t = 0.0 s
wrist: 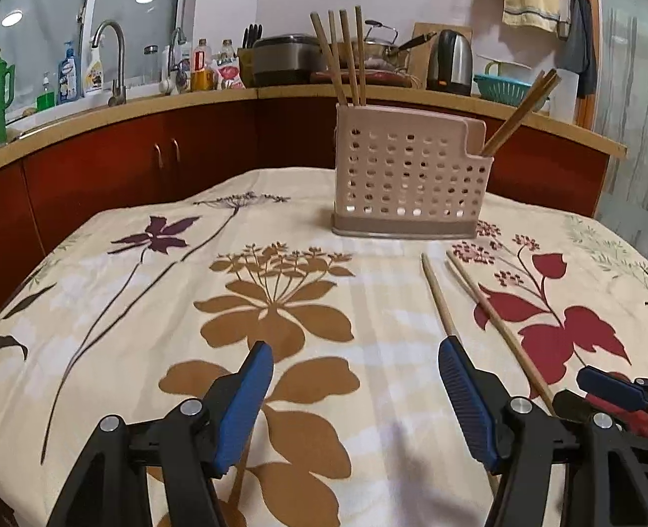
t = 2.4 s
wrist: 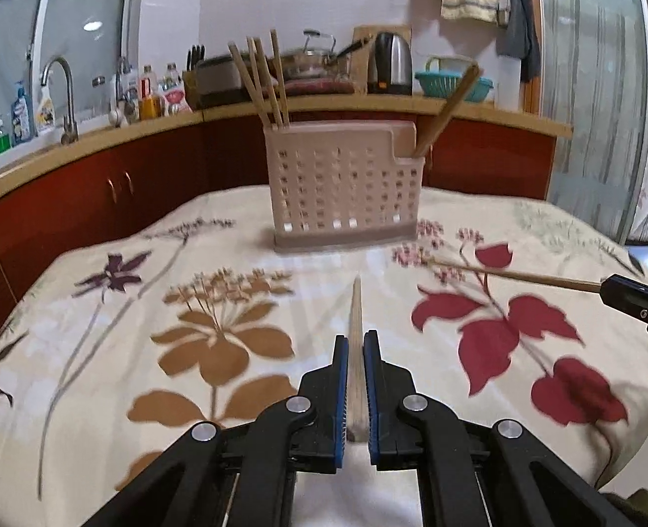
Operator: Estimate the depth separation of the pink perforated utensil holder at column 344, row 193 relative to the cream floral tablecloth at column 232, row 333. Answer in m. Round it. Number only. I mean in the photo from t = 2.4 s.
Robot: 0.09
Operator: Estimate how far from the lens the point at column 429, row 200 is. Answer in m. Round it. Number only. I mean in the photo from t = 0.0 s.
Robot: 0.32
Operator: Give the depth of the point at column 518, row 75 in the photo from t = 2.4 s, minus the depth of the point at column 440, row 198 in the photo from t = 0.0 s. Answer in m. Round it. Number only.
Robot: 0.43
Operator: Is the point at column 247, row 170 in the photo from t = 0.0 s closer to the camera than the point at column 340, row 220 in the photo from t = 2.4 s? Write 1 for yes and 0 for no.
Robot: 0
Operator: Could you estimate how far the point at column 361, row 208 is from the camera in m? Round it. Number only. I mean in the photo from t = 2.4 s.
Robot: 0.35
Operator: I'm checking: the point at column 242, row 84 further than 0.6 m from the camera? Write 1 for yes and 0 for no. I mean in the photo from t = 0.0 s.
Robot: 1
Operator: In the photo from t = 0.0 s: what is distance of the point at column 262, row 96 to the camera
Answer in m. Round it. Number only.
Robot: 0.92
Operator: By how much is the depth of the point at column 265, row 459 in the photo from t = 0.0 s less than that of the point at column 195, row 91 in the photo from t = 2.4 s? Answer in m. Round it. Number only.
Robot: 0.90
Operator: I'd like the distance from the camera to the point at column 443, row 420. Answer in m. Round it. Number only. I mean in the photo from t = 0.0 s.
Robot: 0.15
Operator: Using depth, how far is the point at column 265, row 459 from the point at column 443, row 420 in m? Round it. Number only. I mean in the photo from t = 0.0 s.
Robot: 0.10
